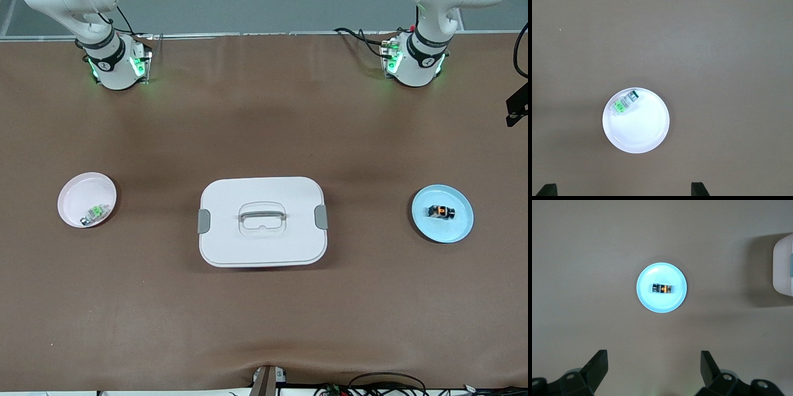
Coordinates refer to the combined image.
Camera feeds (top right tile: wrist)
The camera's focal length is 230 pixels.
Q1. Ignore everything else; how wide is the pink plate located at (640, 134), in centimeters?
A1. 18.6 cm

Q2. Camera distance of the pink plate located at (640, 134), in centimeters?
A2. 64.3 cm

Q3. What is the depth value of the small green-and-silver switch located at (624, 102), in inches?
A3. 23.9 in

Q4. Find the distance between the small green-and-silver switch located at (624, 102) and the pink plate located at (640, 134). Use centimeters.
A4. 10.5 cm

